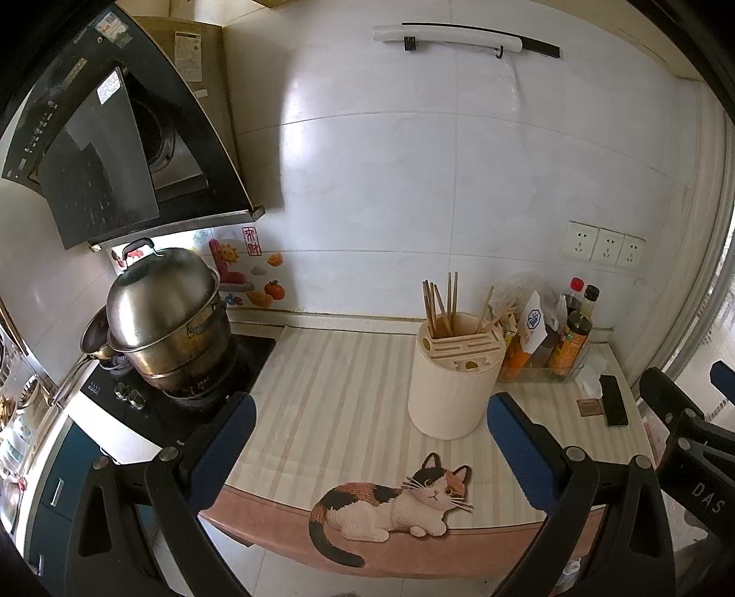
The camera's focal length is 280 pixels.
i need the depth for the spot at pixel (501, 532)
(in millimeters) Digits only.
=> 319
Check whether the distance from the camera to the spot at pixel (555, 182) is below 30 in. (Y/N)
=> Y
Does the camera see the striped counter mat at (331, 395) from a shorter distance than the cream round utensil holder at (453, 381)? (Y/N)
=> N
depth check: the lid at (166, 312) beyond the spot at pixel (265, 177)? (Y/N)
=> N
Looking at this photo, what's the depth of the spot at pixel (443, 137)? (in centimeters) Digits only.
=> 42.0
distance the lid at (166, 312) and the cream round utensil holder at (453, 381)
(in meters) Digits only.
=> 0.497
